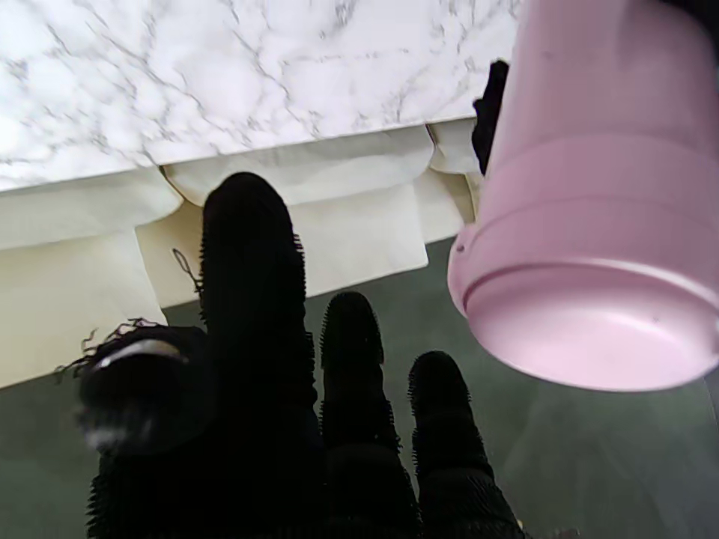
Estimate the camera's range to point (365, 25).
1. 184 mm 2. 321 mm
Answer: 2
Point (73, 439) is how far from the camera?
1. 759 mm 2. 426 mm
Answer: 2
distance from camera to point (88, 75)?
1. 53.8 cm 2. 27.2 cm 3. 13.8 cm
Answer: 2
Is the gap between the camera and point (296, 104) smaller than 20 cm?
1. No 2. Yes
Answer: 1
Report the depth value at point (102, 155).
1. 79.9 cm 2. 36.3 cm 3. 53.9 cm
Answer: 2
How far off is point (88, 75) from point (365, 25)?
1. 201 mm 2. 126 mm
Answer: 1
